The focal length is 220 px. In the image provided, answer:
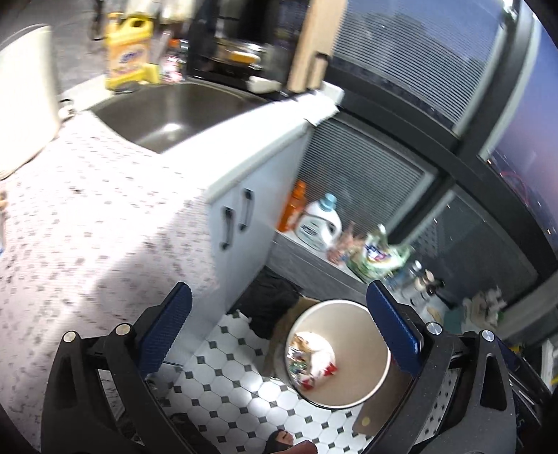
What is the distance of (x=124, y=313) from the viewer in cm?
20.0

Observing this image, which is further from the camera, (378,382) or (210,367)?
(210,367)

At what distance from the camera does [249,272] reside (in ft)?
2.950

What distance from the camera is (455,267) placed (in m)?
0.736

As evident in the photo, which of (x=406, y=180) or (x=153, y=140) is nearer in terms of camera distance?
(x=153, y=140)

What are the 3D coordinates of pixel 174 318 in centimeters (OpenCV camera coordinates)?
(-4.9, 4.3, 8.8)

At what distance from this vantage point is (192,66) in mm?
482

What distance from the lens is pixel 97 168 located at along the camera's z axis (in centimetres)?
22.3

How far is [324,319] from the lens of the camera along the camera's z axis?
52.4cm

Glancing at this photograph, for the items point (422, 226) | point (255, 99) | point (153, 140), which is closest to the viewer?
point (255, 99)

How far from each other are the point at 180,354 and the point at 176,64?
2.870 ft

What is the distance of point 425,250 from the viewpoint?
0.784 m

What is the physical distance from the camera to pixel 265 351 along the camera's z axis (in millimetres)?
966

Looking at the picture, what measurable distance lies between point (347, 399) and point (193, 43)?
977mm

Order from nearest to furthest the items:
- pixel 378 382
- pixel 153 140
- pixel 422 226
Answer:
1. pixel 378 382
2. pixel 153 140
3. pixel 422 226

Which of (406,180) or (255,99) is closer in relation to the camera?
(255,99)

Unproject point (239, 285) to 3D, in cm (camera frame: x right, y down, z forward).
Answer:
(-16.1, 23.5, 86.4)

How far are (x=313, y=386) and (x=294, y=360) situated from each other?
110mm

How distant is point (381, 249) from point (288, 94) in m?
0.637

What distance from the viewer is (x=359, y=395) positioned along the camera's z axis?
344mm

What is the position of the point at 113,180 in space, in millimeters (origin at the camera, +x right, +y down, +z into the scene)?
(-211, -58, 218)

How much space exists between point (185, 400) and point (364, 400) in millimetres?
848

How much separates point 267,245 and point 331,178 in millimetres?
383
